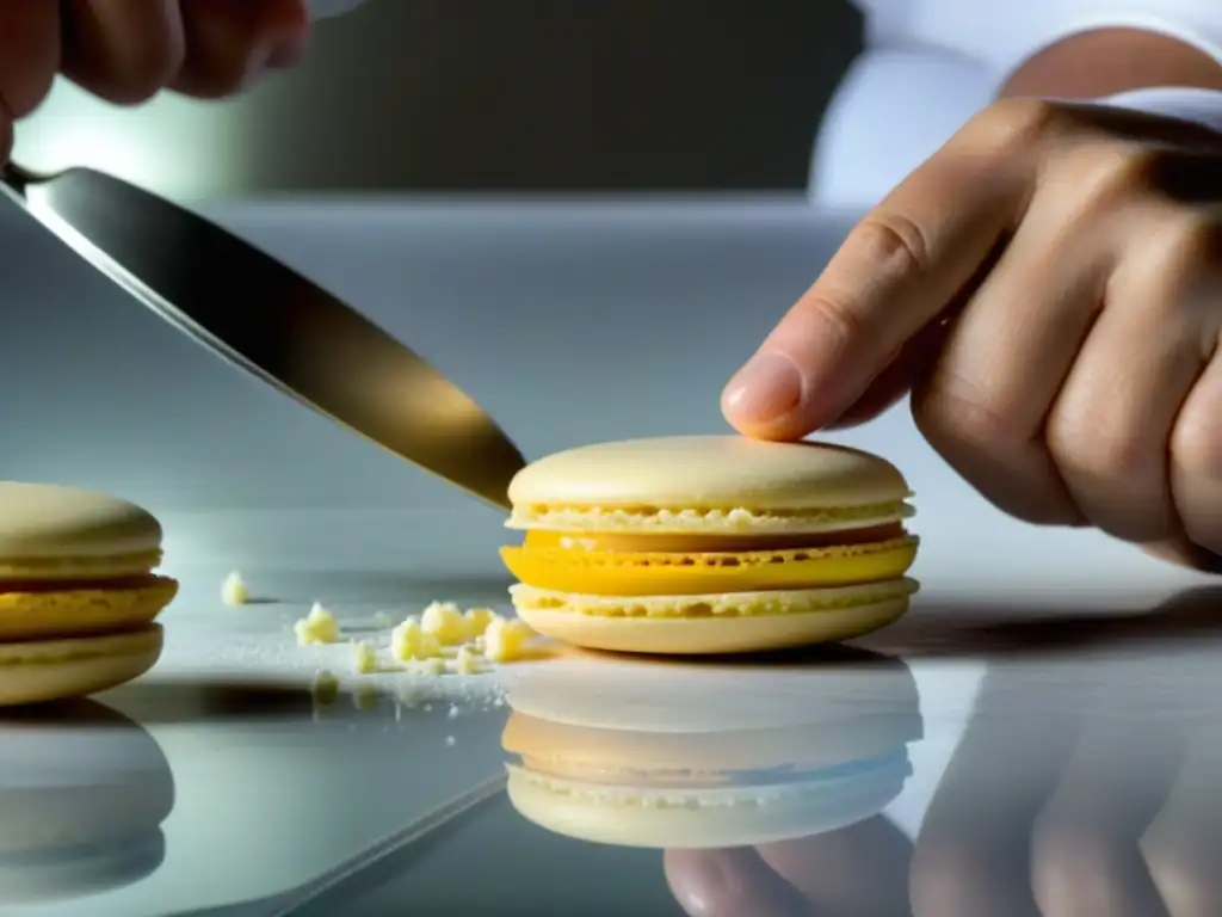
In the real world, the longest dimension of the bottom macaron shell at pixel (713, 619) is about 51 millimeters.
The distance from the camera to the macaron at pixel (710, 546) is 322 millimeters.
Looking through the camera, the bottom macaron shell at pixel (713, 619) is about 317 millimeters away.
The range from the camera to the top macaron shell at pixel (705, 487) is 318 millimeters.
